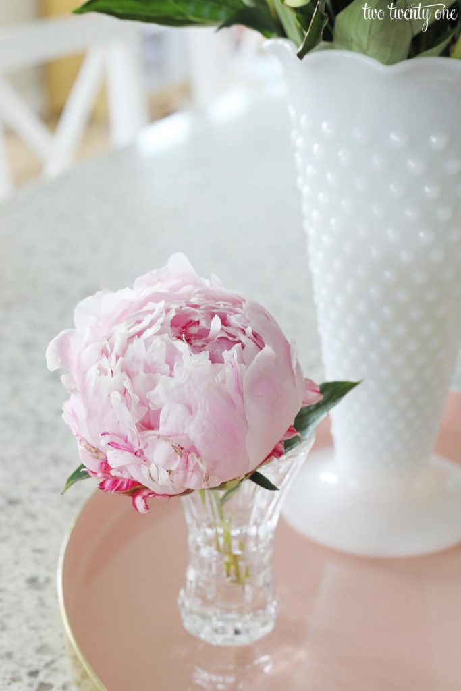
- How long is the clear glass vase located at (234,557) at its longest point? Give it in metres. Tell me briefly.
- 0.104m.
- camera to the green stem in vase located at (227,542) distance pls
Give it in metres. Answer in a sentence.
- The camera is 0.578m from the green stem in vase located at (227,542).
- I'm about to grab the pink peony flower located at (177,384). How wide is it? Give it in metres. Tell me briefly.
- About 0.105m.
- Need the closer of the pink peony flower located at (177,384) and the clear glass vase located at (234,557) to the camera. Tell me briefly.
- Should be the pink peony flower.
